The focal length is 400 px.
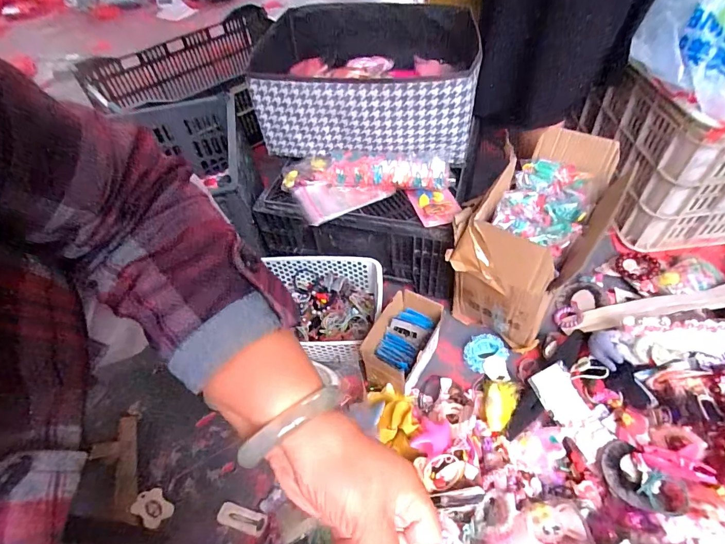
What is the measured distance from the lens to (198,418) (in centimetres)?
72.2

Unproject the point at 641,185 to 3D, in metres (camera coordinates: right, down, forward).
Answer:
(0.566, -0.175, 0.796)

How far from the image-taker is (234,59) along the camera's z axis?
1.451 meters

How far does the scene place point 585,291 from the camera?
79.1 cm

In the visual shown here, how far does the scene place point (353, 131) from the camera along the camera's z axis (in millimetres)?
769

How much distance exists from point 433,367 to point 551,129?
19.52 inches

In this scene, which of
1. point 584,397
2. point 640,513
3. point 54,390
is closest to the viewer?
point 54,390

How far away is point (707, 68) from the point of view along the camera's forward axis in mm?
612

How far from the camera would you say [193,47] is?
1417 mm

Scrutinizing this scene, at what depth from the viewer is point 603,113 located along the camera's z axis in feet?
2.967

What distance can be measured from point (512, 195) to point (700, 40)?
36.2 cm

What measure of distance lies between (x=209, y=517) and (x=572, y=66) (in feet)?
3.564

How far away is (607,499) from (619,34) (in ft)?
2.733

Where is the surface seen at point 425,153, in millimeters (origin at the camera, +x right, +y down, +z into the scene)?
(125, -232, 786)

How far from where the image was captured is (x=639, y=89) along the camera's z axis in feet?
2.560

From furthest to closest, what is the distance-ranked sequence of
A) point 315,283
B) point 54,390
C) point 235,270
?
point 315,283 > point 235,270 > point 54,390

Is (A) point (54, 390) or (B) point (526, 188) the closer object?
(A) point (54, 390)

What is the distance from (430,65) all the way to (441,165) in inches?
14.05

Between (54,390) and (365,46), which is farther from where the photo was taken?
(365,46)

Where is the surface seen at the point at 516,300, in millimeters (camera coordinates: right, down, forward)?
(244, 45, 623)

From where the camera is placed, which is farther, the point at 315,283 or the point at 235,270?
the point at 315,283

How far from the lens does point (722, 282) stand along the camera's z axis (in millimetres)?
743

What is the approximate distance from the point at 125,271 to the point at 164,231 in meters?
0.035
